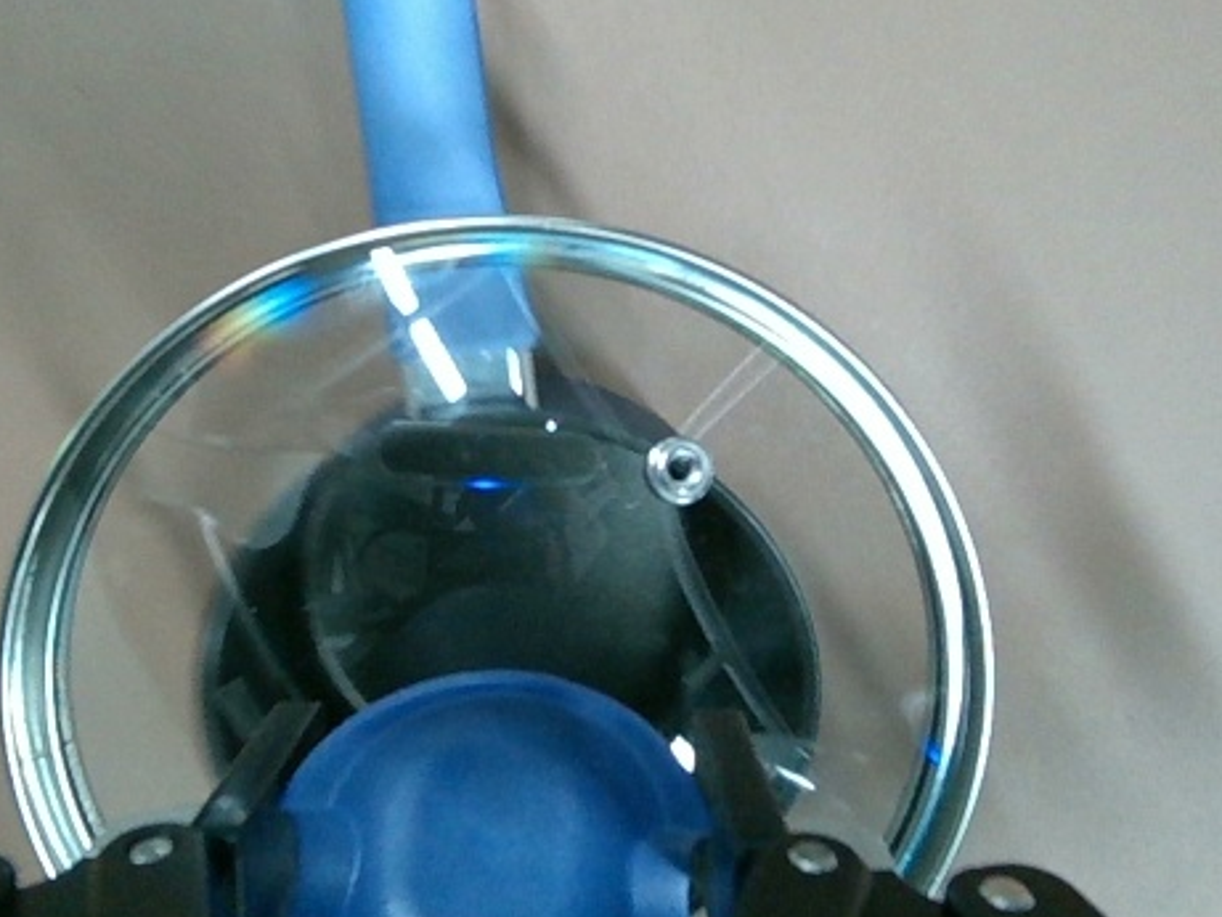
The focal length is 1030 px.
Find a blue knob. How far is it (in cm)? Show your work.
Location: (491, 836)
Endpoints: (292, 852), (693, 852)
Apparent size = 693 - 292 = 401 px
Actual size ≈ 5.3 cm
Distance from the camera = focal length * actual size / apparent size = 1030 * 5.3 / 401 = 13.6 cm
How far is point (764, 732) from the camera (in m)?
0.201
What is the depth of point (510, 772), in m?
0.141
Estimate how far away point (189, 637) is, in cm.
30.5
